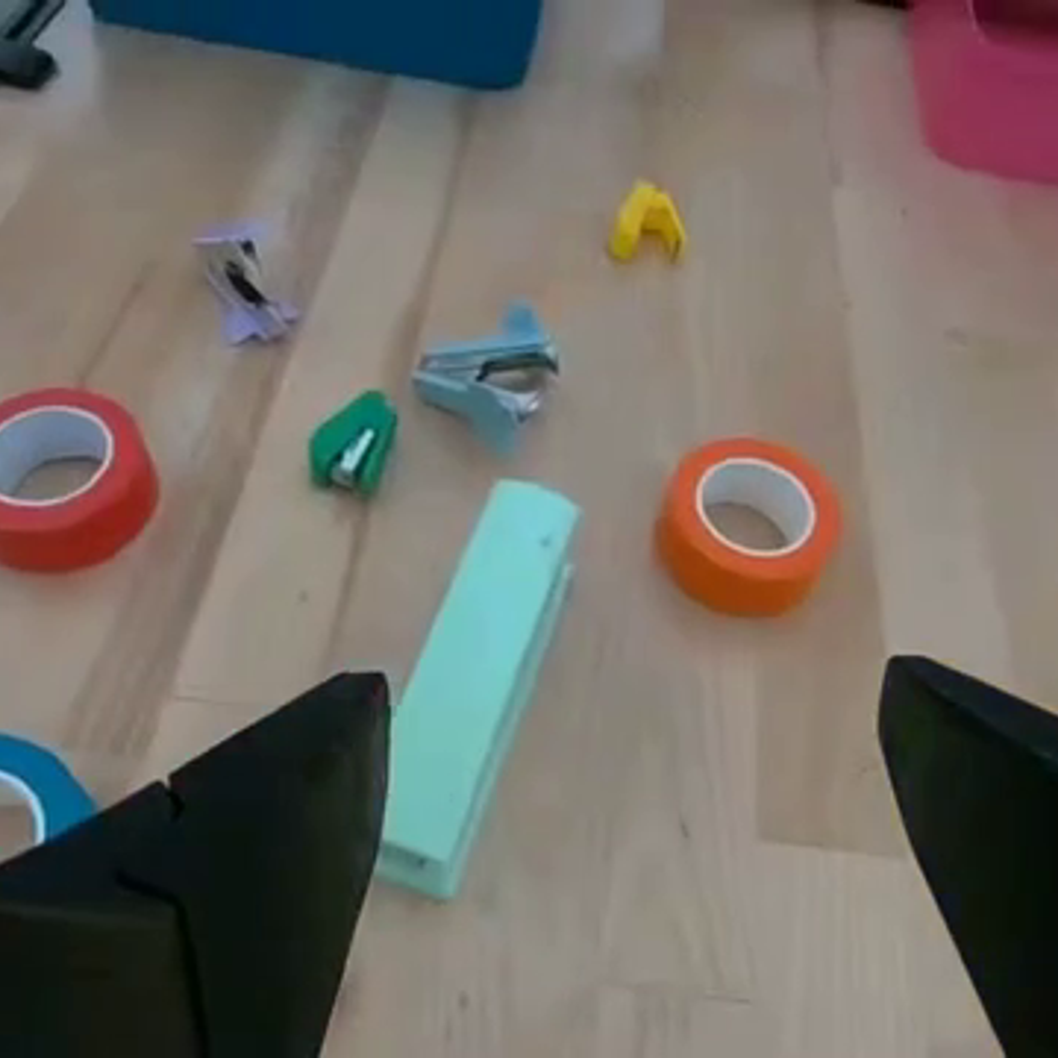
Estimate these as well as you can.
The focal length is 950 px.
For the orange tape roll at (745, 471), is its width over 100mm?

No

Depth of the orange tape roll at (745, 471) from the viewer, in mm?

348

